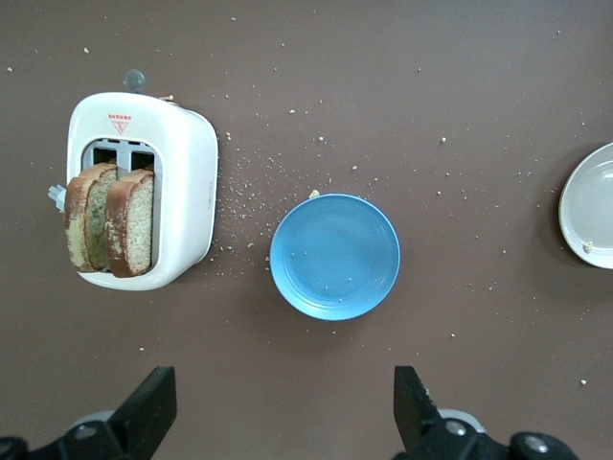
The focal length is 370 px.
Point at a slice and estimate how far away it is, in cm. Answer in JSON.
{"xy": [128, 224], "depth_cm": 34.8}
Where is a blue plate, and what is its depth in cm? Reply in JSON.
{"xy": [335, 249], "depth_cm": 57.6}
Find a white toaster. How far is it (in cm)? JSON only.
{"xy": [139, 129], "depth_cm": 39.1}
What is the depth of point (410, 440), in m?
0.123
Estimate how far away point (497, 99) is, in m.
0.543
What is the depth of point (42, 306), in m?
0.591
